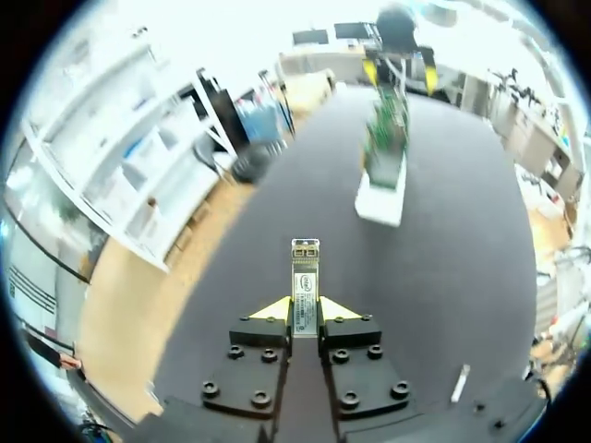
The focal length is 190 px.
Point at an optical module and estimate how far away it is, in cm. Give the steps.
Position in the image: (305, 268)
Edge pixels: (291, 288), (319, 288)
Span in pixels = 319 - 291 = 28 px
True span ≈ 1.6 cm
Distance = focal length · true span / span in pixels = 190 · 1.6 / 28 = 10.9 cm
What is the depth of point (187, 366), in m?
0.225
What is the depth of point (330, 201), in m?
0.361
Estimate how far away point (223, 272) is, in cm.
31.9
